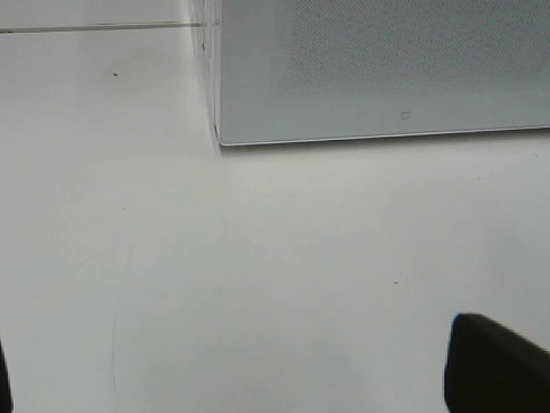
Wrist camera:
<question>Determine the left-right offset of the microwave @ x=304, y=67 from the fingertips. Round it.</question>
<answer>0.07 m right.</answer>
<question>in my own camera frame should I move up or down so I'm pointing straight at the microwave</question>
<answer>Up.</answer>
<question>How far does the arm still need to advance before the fingertips are even with the microwave? Round it.</question>
<answer>Approx. 0.41 m.</answer>
